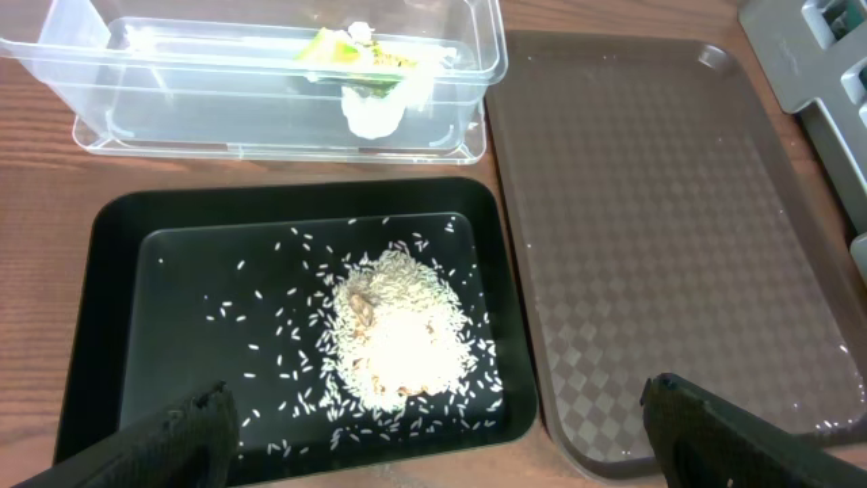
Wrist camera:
Along the approach direction, how far is the black tray at pixel (x=172, y=239) past the fingertips? approx. 0.22 metres
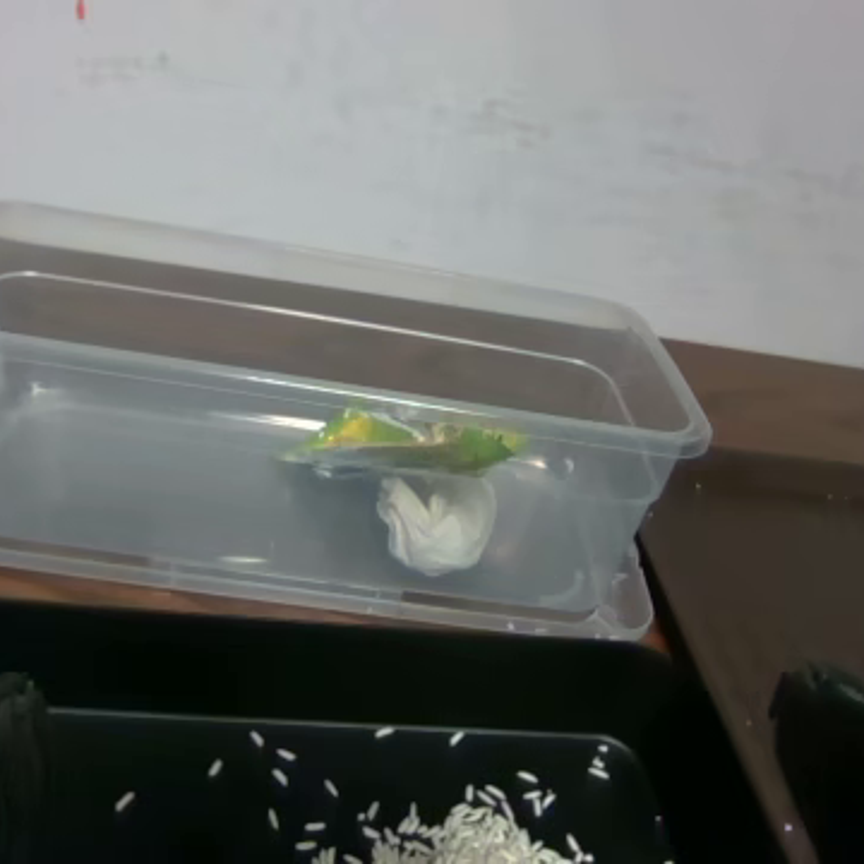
Along the approach direction, how far is the black tray at pixel (x=164, y=685) past the fingertips? approx. 0.13 metres
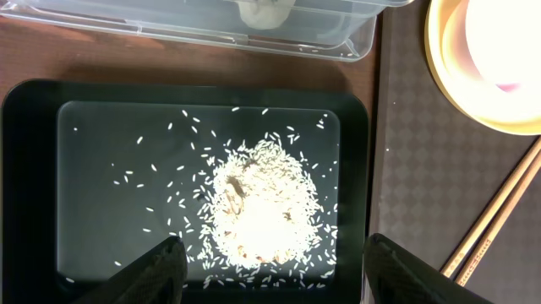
Along the approach direction, how far is the black tray at pixel (x=36, y=268) past the fingertips? approx. 0.08 metres
